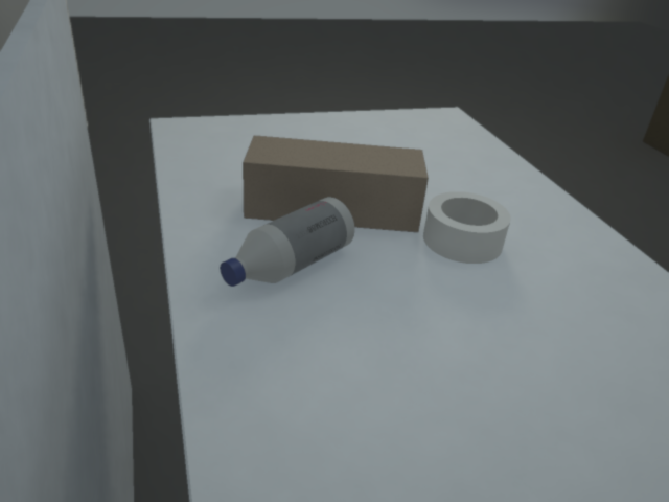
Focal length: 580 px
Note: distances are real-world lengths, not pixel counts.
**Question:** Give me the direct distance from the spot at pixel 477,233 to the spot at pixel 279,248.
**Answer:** roughly 257mm

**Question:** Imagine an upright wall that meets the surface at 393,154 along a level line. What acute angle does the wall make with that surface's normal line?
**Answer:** roughly 0 degrees

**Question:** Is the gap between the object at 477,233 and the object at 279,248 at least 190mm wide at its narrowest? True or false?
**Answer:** false

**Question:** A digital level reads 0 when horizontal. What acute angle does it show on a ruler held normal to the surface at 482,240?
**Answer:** roughly 0 degrees

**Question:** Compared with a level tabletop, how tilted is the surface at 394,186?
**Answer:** roughly 90 degrees

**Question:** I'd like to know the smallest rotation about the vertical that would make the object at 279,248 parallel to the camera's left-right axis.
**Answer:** roughly 47 degrees

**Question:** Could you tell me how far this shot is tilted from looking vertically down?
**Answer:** roughly 56 degrees

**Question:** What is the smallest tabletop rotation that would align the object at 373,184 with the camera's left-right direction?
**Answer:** roughly 2 degrees

